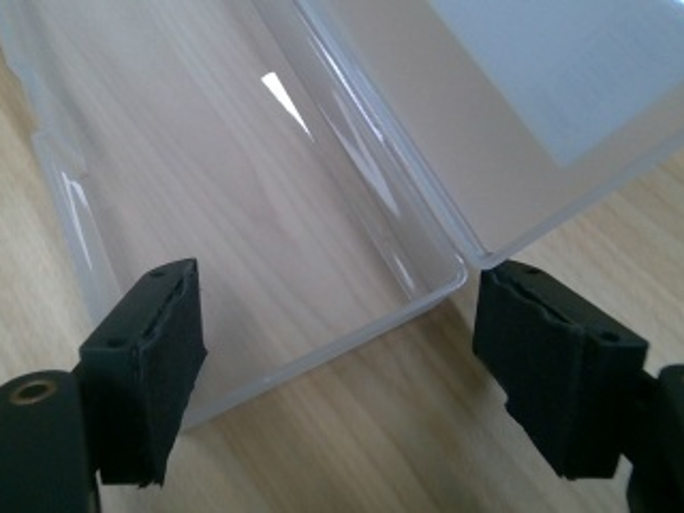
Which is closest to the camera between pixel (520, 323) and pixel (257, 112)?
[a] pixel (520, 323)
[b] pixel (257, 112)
a

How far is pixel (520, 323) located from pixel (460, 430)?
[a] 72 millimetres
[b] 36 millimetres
b

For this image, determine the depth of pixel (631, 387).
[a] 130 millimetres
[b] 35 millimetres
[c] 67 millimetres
c

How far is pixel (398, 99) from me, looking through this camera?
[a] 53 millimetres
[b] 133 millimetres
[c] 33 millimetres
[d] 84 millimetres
b

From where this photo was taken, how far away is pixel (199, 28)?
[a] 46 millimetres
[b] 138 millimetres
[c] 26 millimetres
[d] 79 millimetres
b

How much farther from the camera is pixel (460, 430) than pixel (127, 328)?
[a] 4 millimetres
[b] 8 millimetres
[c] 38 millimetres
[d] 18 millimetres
c

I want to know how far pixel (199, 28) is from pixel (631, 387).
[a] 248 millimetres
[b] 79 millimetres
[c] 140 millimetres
c

